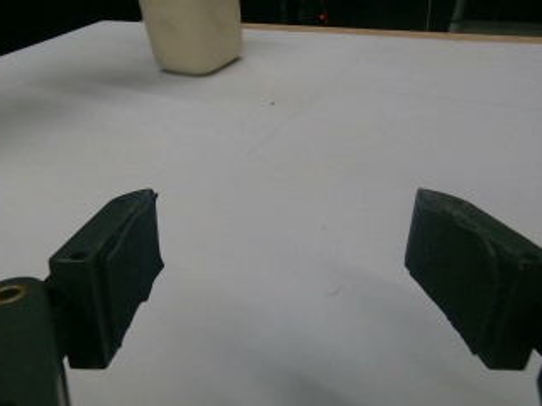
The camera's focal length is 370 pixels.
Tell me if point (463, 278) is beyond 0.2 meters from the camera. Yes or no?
no

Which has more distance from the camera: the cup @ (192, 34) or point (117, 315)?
the cup @ (192, 34)

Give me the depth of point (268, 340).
0.146 meters

